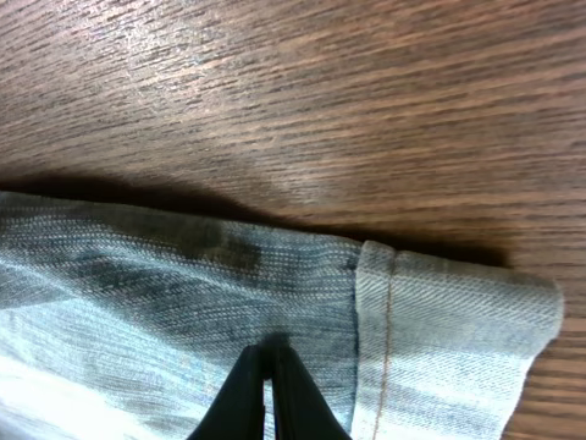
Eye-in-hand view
1. Tell me how far it is between pixel column 99, row 414 and pixel column 180, row 165.
1: 407 millimetres 2: 696 millimetres 3: 140 millimetres 4: 238 millimetres
3
2. What depth does the camera see pixel column 431, row 328 at?
1: 84 millimetres 2: 274 millimetres 3: 151 millimetres 4: 495 millimetres
1
3. Give the depth of pixel column 414, row 307 relative to the camera.
1: 38 millimetres 2: 81 millimetres 3: 119 millimetres 4: 56 millimetres
2
4. Identify whichever of pixel column 180, row 165 and pixel column 99, row 414 lies farther from the camera.
1: pixel column 99, row 414 2: pixel column 180, row 165
1
5. What's the depth to pixel column 305, row 326?
1: 95 millimetres 2: 48 millimetres
1
6. Estimate how far pixel column 160, row 93 lies from pixel column 431, row 328 in the physical scene.
1: 35 millimetres 2: 76 millimetres
2
7. Work out whether pixel column 160, row 93 or pixel column 175, row 342 is the more distant one.
1: pixel column 160, row 93 2: pixel column 175, row 342
2
